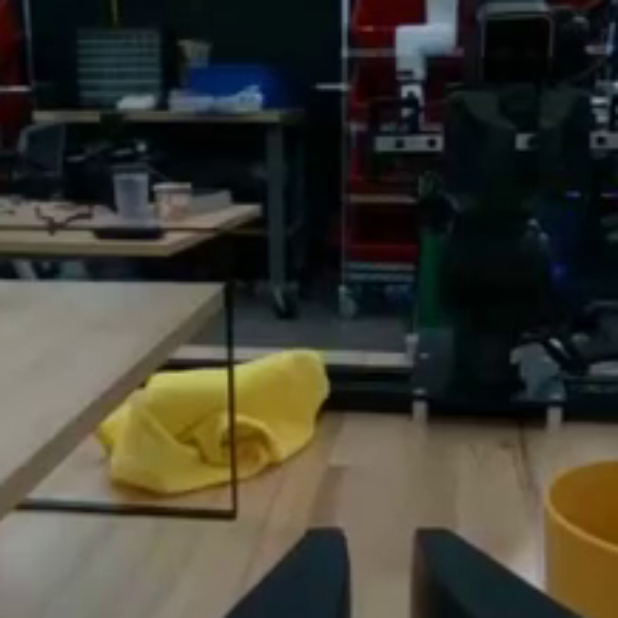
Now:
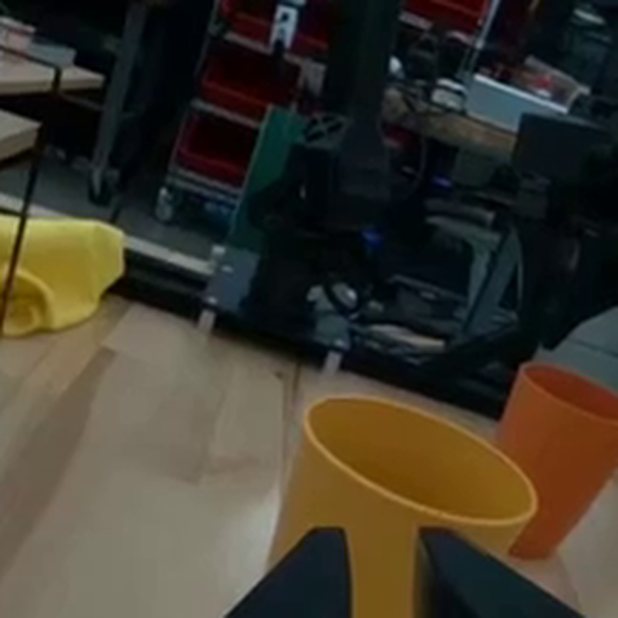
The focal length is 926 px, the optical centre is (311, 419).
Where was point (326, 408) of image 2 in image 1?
[562, 484]
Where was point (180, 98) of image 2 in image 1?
[334, 199]
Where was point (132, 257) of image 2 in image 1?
[333, 371]
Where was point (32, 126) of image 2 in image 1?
[218, 289]
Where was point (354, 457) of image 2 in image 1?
[605, 522]
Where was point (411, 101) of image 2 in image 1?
[555, 136]
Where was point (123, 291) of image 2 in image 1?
[334, 406]
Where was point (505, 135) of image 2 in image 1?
out of view
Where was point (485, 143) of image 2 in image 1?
out of view
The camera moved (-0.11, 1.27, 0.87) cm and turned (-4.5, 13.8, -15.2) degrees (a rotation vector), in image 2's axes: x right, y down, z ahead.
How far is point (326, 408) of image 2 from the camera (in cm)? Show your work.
In image 1: (562, 484)
Lens distortion: small
Without the rotation = (562, 484) rotated by (4.5, -13.8, 15.2) degrees = (320, 443)
Shift in y = 443 - 408 = 35 px
Pixels from centre = 443 - 419 = 24 px
Depth = (focal length × move down - pixels from centre × move ahead) / shift = (926 × 1.27 - 24 × 0.87) / 35 = (1176.02 - 20.88) / 35 = 1155.14 / 35 = 33.0 cm
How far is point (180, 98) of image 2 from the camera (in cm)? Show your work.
In image 1: (334, 199)
Lens distortion: small
Without the rotation = (334, 199) rotated by (4.5, -13.8, 15.2) degrees = (178, 101)
Shift in y = 101 - 98 = 3 px, too small to triangulate
Estimated depth ≈ 367.3 cm
